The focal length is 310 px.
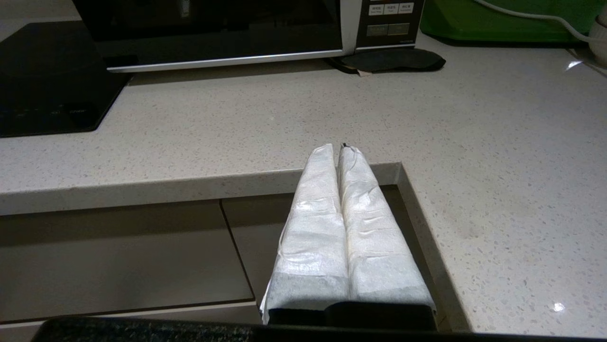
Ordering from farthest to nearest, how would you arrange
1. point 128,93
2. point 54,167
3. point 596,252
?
1. point 128,93
2. point 54,167
3. point 596,252

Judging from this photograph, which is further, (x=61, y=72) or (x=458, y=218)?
(x=61, y=72)

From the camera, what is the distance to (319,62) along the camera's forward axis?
1.645ft

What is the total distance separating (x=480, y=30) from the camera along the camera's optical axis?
0.529 meters

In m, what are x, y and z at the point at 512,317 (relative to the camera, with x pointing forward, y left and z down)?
(0.223, -0.157, 0.109)

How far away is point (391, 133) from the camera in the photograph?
367 millimetres

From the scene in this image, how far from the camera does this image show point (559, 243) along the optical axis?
266 millimetres

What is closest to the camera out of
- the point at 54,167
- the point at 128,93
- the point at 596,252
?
the point at 596,252

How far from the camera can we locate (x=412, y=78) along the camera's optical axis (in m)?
0.459

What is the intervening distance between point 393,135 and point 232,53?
26.2 cm

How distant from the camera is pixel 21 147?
362 mm

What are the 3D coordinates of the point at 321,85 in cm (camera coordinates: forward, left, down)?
(44.8, -2.6, -12.6)

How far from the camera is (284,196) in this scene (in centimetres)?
34.7

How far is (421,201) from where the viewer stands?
0.964ft

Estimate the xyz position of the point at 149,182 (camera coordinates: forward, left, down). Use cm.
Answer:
(31.8, 16.2, 1.2)

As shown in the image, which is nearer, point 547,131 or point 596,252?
point 596,252

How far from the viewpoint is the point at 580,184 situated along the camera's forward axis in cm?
31.3

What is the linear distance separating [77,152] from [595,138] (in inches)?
24.45

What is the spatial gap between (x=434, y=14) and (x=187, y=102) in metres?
0.507

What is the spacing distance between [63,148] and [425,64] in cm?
50.8

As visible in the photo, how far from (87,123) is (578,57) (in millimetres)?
771

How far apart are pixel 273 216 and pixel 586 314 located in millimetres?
298

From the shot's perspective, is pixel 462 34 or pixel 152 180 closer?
pixel 152 180
